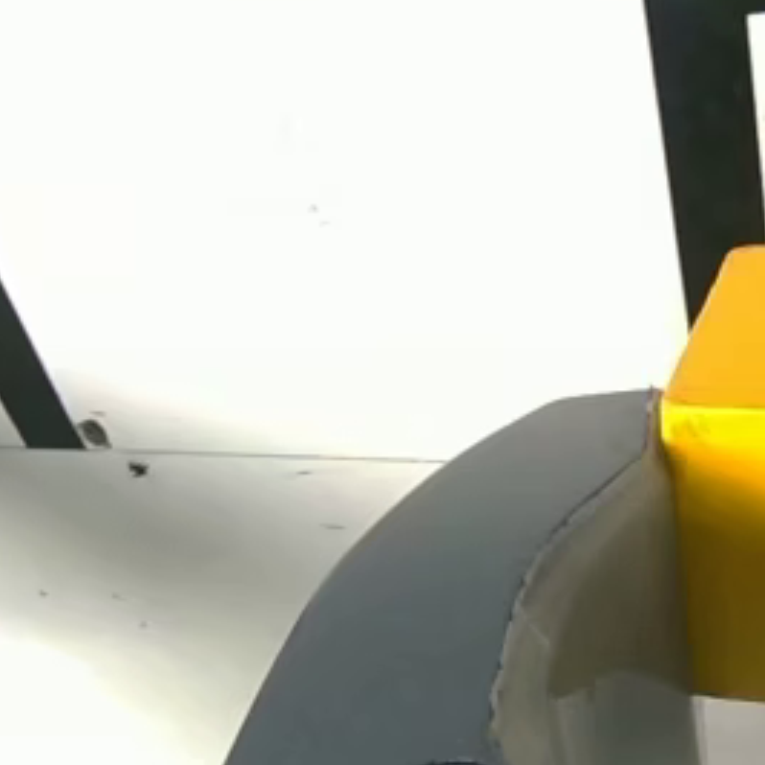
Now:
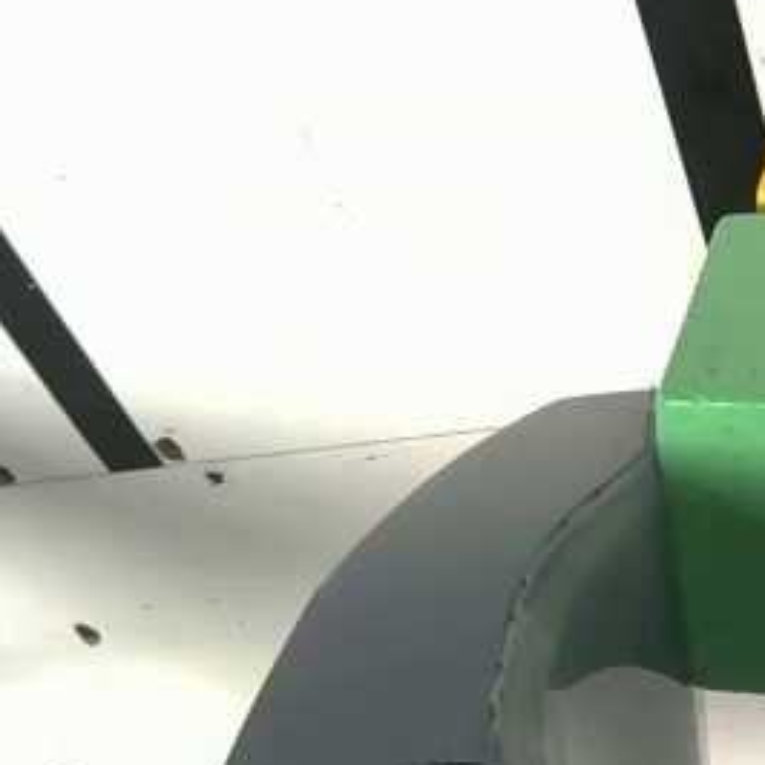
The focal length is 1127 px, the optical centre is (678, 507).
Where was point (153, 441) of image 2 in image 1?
[79, 422]
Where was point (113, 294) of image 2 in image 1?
[59, 263]
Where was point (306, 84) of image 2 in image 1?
[297, 80]
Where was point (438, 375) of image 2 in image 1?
[389, 397]
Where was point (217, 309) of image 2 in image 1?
[167, 295]
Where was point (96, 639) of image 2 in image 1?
out of view
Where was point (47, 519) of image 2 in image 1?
out of view
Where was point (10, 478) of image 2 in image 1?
out of view
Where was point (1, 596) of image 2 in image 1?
out of view
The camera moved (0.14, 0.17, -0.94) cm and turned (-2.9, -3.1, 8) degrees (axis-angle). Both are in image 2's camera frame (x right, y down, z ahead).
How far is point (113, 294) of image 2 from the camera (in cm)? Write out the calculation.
Match in image 1: (59, 263)
Lens distortion: small
With the camera's turn undone = (59, 263) rotated by (2.9, 3.1, -8) degrees = (99, 294)
Parallax in x = 99 - 113 = -14 px
Pixels from centre = 99 - 678 = -579 px
Depth = (focal length × move right - pixels from centre × move ahead) / parallax = (1127 × 0.14 - (-579) × (-0.94)) / (-14) = (157.78 - 544.26) / (-14) = -386.48 / (-14) = 27.6 cm
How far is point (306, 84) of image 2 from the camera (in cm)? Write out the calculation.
Match in image 1: (297, 80)
Lens distortion: small
With the camera's turn undone = (297, 80) rotated by (2.9, 3.1, -8) degrees = (298, 76)
Parallax in x = 298 - 306 = -8 px, too small to triangulate
Depth by eye ≈ 22.8 cm
